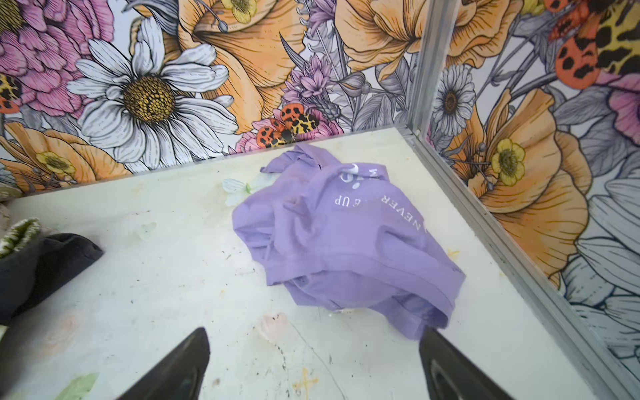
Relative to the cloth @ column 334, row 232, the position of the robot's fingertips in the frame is lower.
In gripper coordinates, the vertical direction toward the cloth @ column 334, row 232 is down.
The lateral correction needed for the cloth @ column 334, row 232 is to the right.
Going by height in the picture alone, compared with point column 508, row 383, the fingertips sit higher.
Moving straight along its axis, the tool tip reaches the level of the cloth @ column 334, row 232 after 15.0 cm.
